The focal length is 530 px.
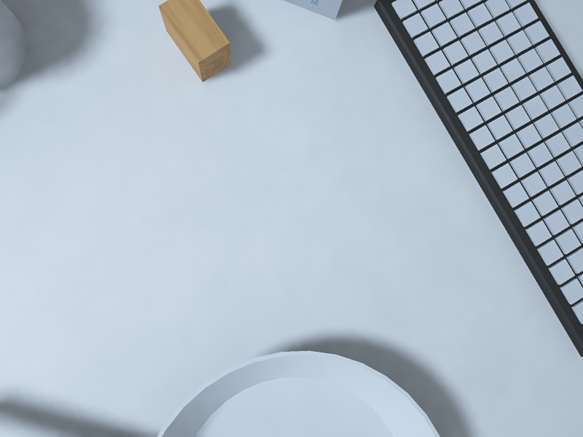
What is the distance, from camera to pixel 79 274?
43.1cm

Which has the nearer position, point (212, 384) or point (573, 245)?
point (212, 384)

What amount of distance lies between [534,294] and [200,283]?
0.29 m

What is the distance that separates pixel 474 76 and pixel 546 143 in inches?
3.36

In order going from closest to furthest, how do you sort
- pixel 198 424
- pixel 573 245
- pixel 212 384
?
pixel 212 384
pixel 198 424
pixel 573 245

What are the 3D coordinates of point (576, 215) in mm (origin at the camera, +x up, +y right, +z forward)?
(2, 246, 456)

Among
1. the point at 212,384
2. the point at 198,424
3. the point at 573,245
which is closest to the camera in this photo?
the point at 212,384

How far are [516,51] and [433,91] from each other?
0.276 feet

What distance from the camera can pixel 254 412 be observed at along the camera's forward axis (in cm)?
42.9

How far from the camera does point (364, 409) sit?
436mm

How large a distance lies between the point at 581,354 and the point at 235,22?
0.42 metres

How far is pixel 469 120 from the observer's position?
456 millimetres

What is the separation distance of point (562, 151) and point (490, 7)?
142 millimetres

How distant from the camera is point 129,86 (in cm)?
45.0

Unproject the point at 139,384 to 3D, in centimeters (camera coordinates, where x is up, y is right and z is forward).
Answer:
(-13.4, -12.3, 42.7)

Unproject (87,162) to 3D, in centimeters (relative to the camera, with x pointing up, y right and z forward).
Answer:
(4.6, -17.0, 44.1)

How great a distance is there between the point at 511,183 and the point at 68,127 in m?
0.38

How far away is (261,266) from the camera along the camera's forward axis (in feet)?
1.46

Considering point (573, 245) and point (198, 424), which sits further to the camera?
point (573, 245)

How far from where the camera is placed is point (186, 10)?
41.6cm

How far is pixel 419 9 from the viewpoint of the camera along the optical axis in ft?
1.52

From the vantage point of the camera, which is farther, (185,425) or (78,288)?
(78,288)

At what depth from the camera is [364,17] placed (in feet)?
1.56
